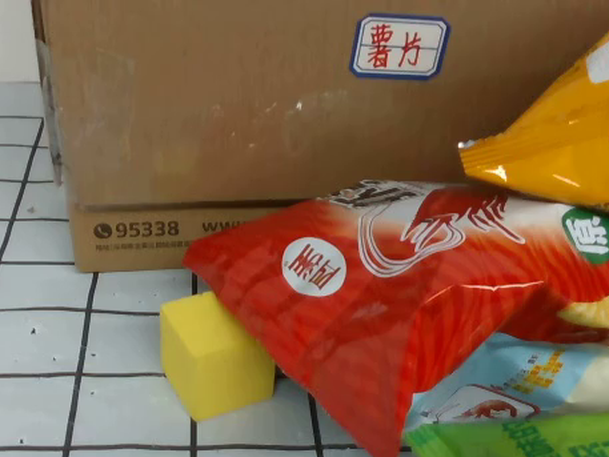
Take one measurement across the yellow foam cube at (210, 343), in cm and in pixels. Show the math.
Actual size ≈ 5.0 cm
Edges: (194, 294), (233, 409)
Apparent size = √((233 − 194)² + (409 − 294)²) = 121 px
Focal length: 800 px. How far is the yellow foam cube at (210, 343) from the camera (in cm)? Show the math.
Distance = focal length × actual size / apparent size = 800 × 5.0 / 121 = 33.1 cm
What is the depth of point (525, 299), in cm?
23.7
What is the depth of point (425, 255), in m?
0.25
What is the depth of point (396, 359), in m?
0.23
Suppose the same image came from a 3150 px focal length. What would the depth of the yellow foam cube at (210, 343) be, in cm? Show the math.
Distance = focal length × actual size / apparent size = 3150 × 5.0 / 121 = 130.2 cm
